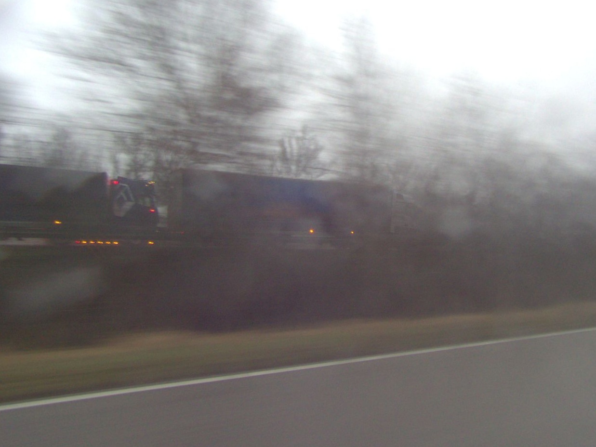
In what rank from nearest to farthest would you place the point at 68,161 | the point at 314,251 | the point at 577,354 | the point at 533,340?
the point at 577,354 < the point at 533,340 < the point at 68,161 < the point at 314,251

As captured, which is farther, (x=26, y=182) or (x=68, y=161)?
(x=68, y=161)

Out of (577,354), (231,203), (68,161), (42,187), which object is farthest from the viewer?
(68,161)

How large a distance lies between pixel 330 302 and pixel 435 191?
21.7 ft

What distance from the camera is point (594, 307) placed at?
35.2 feet

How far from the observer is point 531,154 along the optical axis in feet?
48.3

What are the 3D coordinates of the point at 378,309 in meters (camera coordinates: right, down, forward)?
(2.16, 2.22, 12.59)

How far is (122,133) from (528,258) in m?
13.2

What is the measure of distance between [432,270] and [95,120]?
966cm

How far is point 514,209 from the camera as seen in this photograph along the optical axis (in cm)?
1520

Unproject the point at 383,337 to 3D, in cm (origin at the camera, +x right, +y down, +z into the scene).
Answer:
(134, 173, 735)

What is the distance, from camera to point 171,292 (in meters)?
10.1

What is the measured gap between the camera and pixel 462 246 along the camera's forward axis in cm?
1381

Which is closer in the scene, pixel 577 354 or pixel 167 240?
pixel 577 354

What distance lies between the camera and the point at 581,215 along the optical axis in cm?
1772

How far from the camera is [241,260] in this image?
11.5 metres

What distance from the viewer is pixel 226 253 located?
11577mm

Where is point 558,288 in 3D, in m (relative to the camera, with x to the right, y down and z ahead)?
(8.75, 2.09, 15.62)

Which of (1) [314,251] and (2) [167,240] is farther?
(1) [314,251]

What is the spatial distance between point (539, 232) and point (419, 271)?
5213mm

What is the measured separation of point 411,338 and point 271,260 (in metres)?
4.21

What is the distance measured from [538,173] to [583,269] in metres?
4.77

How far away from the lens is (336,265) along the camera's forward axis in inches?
445
